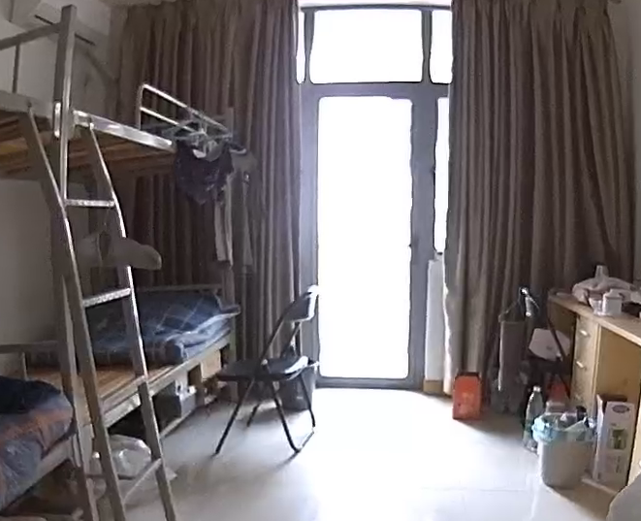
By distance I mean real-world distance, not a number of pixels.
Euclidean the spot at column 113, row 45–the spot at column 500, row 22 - 2.50m
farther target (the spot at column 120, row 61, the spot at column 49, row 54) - the spot at column 120, row 61
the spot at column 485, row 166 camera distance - 3.59m
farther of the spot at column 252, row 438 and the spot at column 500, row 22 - the spot at column 500, row 22
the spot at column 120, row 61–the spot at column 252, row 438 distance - 2.74m
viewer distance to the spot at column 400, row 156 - 3.83m
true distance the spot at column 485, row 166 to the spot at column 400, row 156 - 0.55m
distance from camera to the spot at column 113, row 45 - 3.82m
